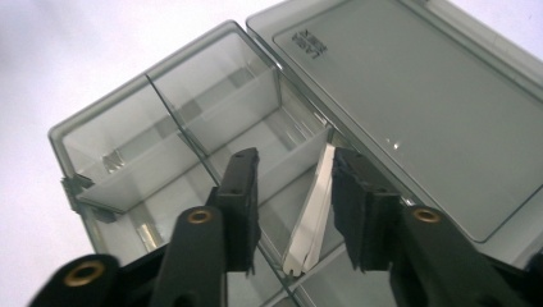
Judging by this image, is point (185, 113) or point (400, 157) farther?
point (185, 113)

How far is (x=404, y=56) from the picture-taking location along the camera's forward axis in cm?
19.8

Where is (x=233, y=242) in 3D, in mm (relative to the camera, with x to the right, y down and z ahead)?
(-10, 24, 75)

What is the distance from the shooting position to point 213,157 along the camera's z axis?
187mm

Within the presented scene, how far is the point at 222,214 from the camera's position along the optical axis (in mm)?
70

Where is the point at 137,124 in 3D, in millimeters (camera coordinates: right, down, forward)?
(-92, -20, 192)

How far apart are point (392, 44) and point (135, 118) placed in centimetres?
18.9

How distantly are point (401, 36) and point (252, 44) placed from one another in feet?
0.372

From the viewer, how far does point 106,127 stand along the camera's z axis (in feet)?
0.581

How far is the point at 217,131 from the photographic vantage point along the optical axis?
17.0 cm

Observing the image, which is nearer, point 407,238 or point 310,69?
point 407,238

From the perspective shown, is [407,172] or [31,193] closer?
[407,172]

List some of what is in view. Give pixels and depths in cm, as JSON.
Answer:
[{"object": "thin white strip", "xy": [313, 214], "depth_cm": 14.4}]

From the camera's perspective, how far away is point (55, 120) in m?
0.214

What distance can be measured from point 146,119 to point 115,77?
63mm

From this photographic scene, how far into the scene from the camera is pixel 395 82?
0.191 meters

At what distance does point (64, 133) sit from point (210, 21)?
0.145 metres

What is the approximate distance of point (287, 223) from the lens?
0.166 metres
